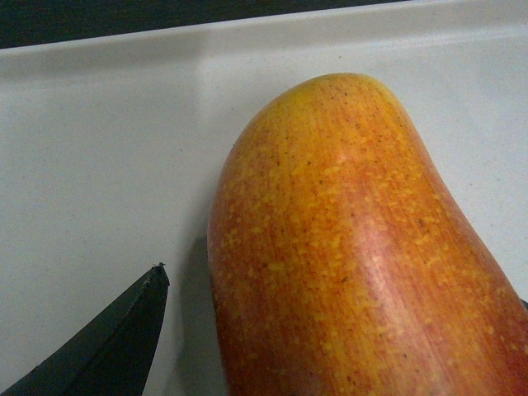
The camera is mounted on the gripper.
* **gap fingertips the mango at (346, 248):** 4.6 centimetres.
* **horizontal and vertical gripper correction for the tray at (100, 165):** Left: 7.2 centimetres; up: 2.1 centimetres.
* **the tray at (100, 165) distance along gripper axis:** 3.8 centimetres.
